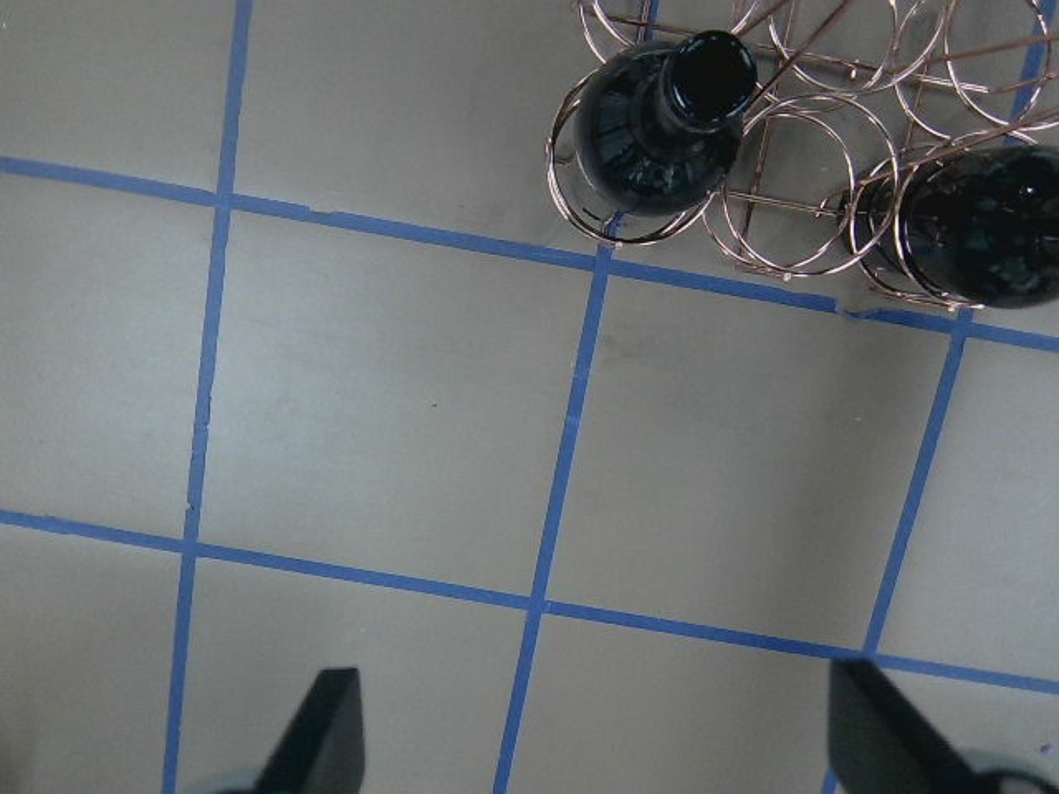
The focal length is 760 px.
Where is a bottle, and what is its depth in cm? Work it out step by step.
Pixel: (634, 164)
Opposite edges: (665, 43), (665, 214)
Apparent size = 214 − 43 = 171 px
True size ≈ 6.7 cm
Distance from the camera = focal length × true size ÷ apparent size = 760 × 6.7 ÷ 171 = 29.8 cm
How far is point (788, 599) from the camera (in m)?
0.531
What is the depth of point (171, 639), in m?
0.543
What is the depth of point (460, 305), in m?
0.494
